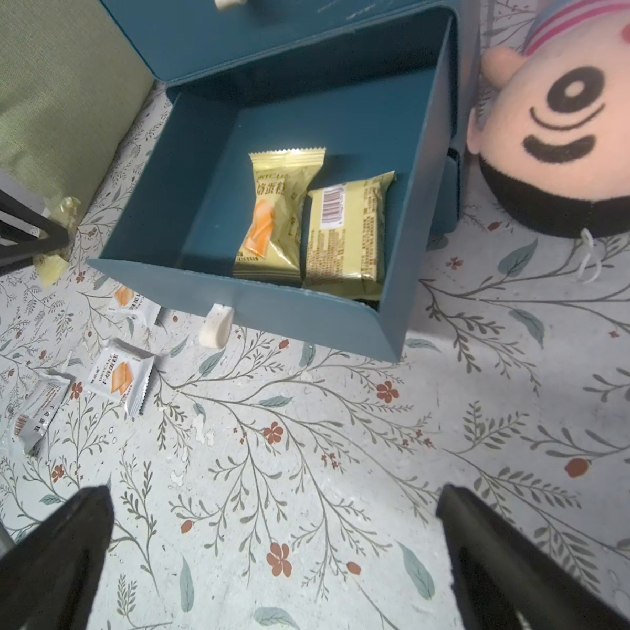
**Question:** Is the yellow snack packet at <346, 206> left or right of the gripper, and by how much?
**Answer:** Right: 4.2cm

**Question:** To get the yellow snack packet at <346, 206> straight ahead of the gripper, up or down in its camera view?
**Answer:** Up

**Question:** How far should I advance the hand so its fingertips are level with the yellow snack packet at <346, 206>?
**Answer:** 15.3cm

